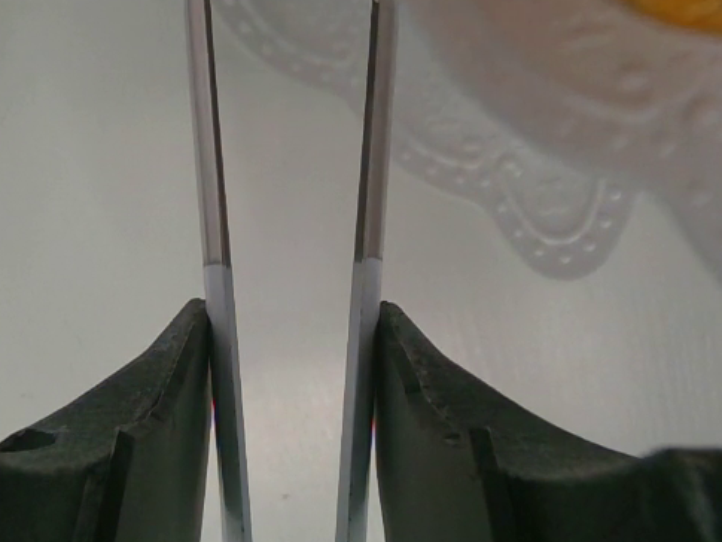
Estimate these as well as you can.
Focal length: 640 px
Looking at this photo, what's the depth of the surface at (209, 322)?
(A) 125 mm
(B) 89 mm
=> (A)
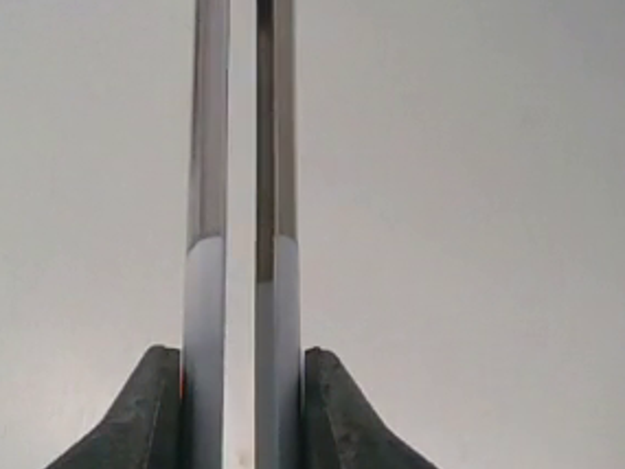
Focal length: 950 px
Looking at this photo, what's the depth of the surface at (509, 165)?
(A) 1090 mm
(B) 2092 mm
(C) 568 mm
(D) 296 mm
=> (D)
